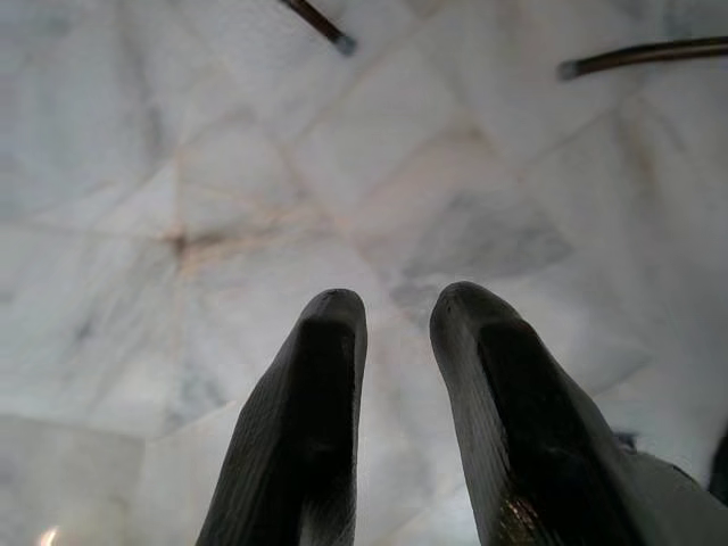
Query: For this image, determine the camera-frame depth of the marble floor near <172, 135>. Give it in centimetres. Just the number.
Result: 80.4
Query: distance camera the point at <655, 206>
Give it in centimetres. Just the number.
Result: 76.6
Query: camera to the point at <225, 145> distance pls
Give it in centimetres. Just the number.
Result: 79.0
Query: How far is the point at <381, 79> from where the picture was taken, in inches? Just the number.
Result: 31.2
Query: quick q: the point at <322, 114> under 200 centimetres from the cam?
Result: Yes
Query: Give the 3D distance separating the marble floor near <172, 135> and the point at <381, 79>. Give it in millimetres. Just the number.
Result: 379
